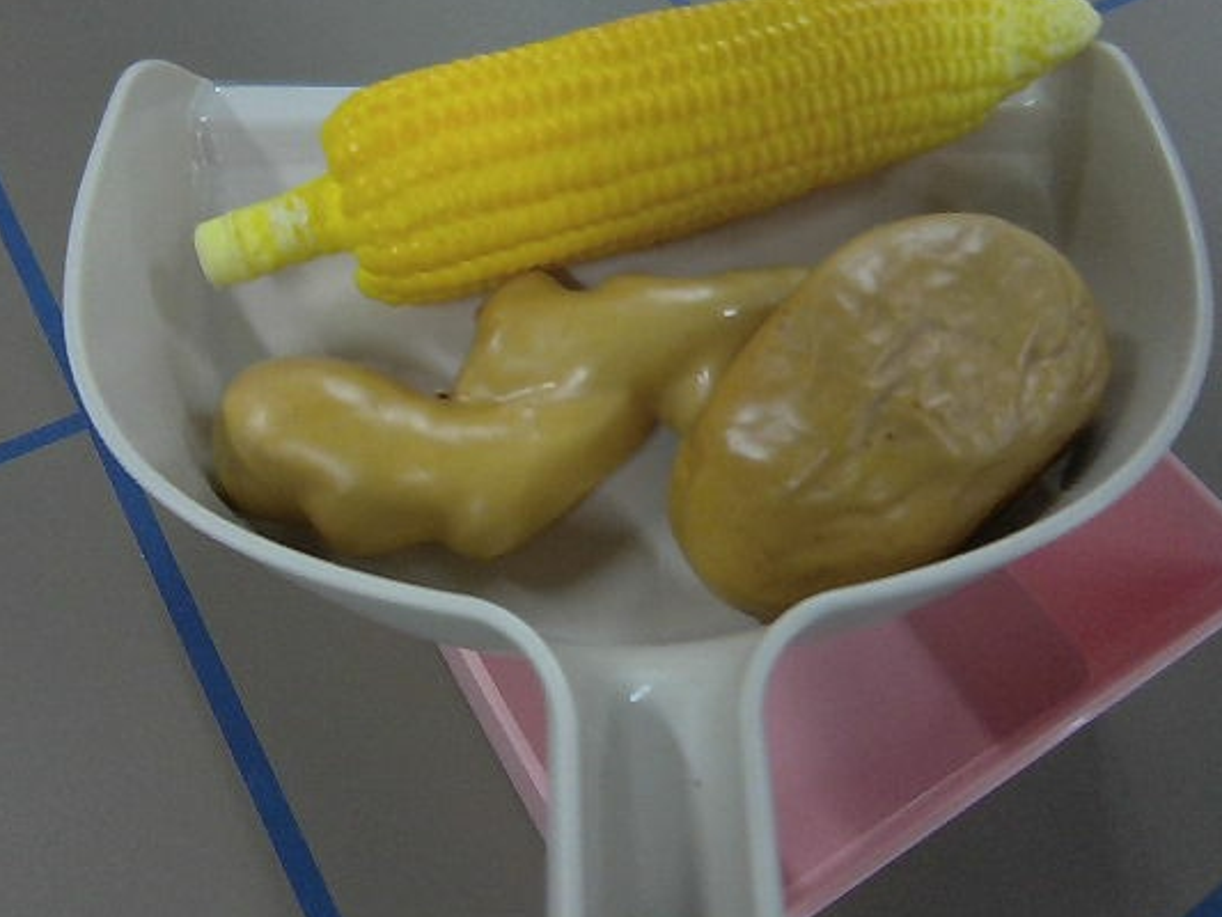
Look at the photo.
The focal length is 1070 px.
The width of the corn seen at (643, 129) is 4.0 cm.
